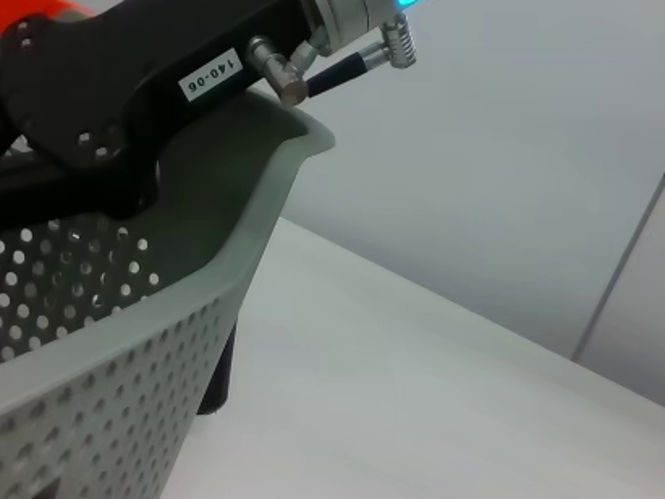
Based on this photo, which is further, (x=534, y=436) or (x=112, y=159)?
(x=534, y=436)

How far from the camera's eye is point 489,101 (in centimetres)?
86.8

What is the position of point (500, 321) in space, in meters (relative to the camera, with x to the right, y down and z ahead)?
(0.154, 0.066, 0.909)

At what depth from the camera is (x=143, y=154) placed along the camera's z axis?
318 mm

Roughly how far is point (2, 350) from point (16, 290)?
0.088 feet

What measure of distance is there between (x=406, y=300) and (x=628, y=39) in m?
0.29

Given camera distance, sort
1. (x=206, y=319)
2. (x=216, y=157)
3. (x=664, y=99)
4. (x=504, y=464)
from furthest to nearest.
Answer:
(x=664, y=99), (x=504, y=464), (x=216, y=157), (x=206, y=319)

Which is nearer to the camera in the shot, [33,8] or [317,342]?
[33,8]

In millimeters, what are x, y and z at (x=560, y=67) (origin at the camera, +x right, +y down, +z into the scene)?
(195, -156, 846)

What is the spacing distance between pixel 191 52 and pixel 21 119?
5.8 centimetres

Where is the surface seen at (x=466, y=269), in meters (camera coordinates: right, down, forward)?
(0.123, 0.019, 0.908)

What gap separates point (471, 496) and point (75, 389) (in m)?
0.38

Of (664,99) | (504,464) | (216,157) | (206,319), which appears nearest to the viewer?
(206,319)

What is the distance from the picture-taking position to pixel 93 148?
0.999 feet

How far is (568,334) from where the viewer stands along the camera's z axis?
89.5 cm

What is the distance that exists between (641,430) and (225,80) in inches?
21.76

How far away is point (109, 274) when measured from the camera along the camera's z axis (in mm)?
395

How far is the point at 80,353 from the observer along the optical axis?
7.91 inches

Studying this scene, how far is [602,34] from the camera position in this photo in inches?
32.77

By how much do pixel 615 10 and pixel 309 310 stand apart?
36.5cm

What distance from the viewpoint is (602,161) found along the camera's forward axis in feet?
2.80

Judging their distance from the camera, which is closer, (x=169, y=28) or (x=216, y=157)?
(x=169, y=28)

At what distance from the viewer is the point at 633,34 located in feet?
2.71
